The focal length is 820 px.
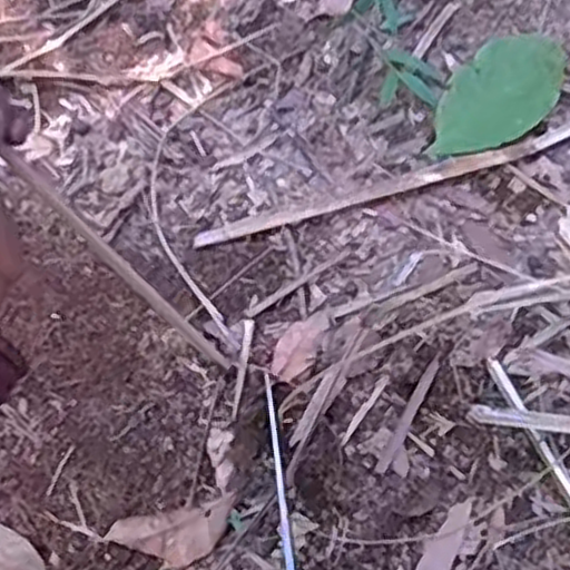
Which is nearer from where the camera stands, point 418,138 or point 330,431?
point 330,431

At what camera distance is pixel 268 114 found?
2.852ft

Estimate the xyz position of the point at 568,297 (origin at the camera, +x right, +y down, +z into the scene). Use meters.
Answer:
(0.264, 0.013, 0.753)

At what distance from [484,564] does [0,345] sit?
0.459 meters

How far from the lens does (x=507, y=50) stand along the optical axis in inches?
34.33

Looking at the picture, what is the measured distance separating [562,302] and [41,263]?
49.2cm

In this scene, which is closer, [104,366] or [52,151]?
[104,366]

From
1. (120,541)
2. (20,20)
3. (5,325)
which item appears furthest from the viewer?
(20,20)

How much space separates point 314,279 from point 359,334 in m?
0.071

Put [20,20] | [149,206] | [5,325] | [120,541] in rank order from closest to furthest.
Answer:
1. [120,541]
2. [5,325]
3. [149,206]
4. [20,20]

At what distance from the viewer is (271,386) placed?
0.723 m

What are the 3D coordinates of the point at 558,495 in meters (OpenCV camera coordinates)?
(0.230, 0.178, 0.666)

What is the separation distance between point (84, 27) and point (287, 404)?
490mm

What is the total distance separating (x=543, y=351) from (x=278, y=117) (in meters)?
0.359

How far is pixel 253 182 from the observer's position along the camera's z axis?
0.842 meters

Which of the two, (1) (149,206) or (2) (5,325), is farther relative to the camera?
(1) (149,206)

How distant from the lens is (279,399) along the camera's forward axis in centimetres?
72.1

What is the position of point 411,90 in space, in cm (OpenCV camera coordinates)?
(13.0, -19.5, 85.6)

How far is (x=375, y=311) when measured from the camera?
761 mm

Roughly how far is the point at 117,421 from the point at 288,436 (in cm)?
15.0

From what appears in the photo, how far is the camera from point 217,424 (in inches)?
28.22

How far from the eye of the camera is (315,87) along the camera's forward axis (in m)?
0.877

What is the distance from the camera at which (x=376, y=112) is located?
855mm
